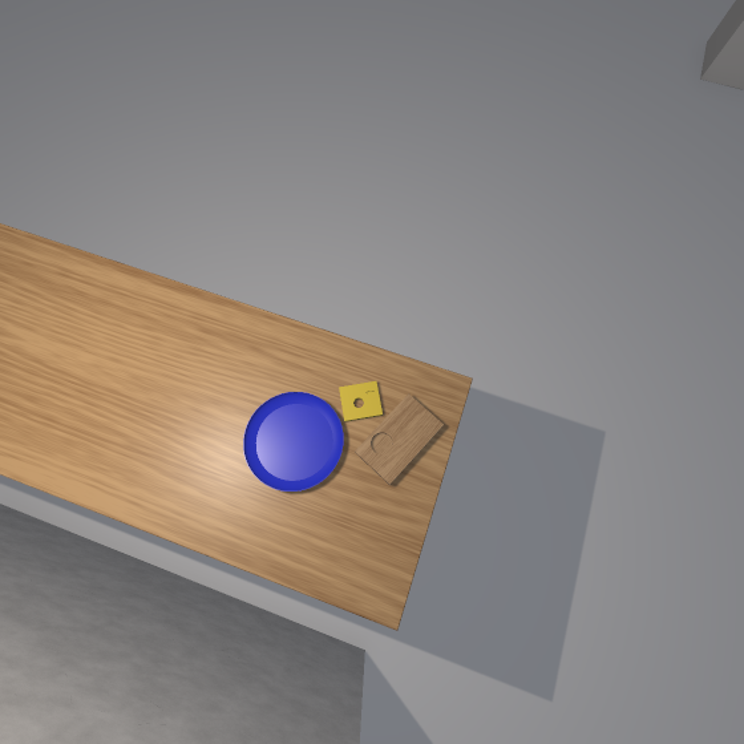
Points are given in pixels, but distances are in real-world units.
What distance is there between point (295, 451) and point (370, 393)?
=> About 7.7 in.
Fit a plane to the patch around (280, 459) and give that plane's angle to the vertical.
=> About 90 deg.
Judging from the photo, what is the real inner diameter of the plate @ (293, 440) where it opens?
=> About 8.0 in.
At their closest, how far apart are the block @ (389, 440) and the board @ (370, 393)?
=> About 0.4 in.
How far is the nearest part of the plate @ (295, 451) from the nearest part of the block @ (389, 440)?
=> About 1.0 in.
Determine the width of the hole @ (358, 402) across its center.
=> About 0.9 in.
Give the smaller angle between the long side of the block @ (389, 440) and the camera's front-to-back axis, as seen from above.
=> About 43 deg.
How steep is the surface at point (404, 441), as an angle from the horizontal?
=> About 0 deg.
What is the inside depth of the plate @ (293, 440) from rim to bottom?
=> About 0.6 in.
